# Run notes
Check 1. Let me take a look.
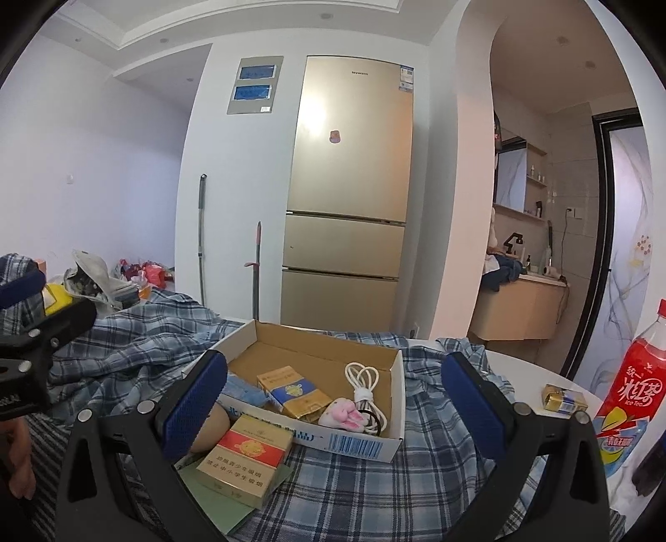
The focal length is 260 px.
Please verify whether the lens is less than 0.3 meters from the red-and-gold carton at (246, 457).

yes

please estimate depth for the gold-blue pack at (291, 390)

0.274 meters

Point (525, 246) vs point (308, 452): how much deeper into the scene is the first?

1.316 meters

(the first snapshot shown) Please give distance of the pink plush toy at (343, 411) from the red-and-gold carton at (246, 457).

0.110 meters

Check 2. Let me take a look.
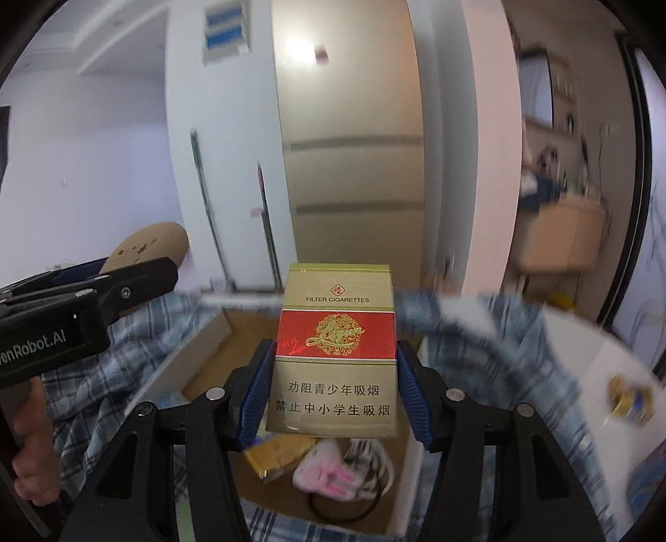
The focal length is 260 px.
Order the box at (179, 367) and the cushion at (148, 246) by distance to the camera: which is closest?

the cushion

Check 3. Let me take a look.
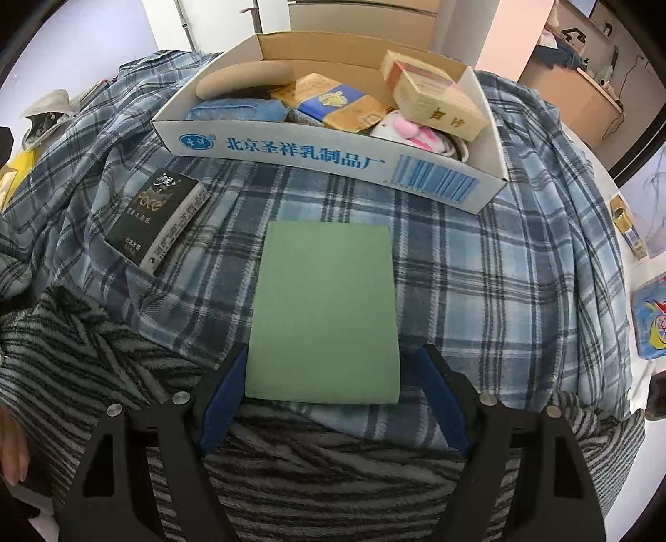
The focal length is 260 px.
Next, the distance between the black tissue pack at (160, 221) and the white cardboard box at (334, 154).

0.106 meters

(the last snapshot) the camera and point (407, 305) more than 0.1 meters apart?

yes

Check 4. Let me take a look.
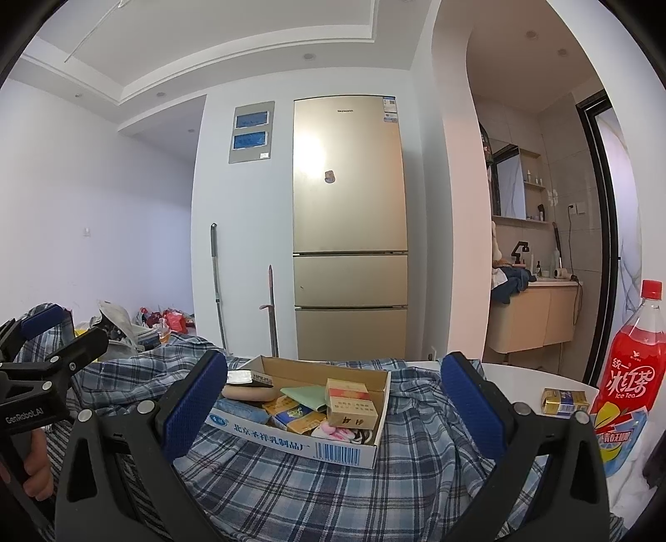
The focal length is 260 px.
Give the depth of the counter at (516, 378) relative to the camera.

0.370 meters

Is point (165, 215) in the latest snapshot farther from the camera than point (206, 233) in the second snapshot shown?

yes

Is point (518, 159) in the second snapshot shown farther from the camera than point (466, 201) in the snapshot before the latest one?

yes

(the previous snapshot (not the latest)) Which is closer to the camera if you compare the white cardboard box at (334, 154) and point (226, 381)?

point (226, 381)

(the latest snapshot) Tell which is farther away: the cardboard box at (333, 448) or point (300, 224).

point (300, 224)

